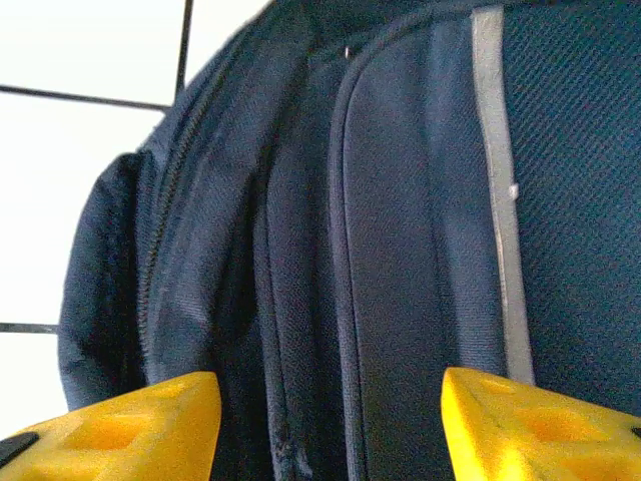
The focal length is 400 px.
Assess if the spot at pixel (502, 381) is at a larger distance from the camera than the spot at pixel (52, 297). Yes or no?
Answer: no
Straight-line distance, the spot at pixel (175, 392) to the spot at pixel (166, 75) in millimetres? Leave out the unit.
Answer: 156
The spot at pixel (143, 408) vs the spot at pixel (85, 178), which is nearer the lens?
Answer: spot at pixel (143, 408)
Estimate how far from the lens the spot at pixel (34, 394) is. Answer in millimetres. Leave out the unit.
Answer: 157
Let me know the depth of the spot at pixel (175, 392). Answer in millimetres. Leave out the unit.
Answer: 79
is the spot at pixel (166, 75) further away than 100 millimeters from cam
Yes or no?
Answer: yes
